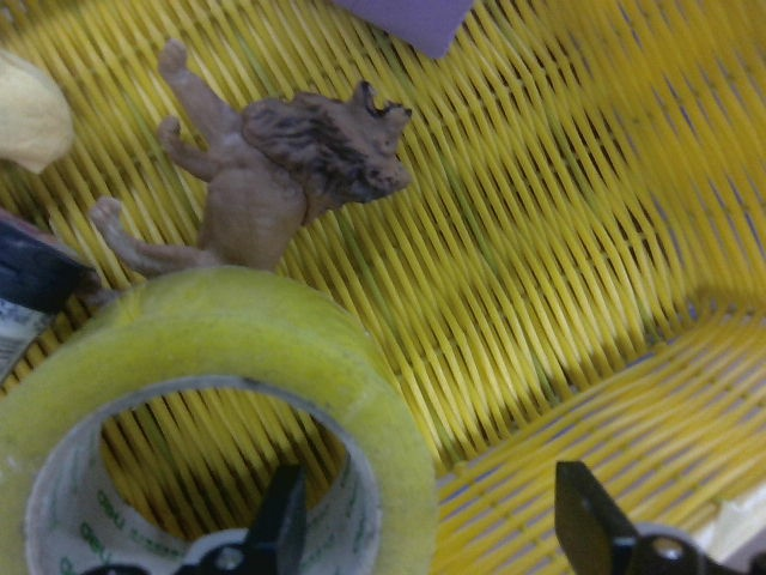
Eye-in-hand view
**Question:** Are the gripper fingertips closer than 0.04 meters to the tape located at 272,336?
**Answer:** no

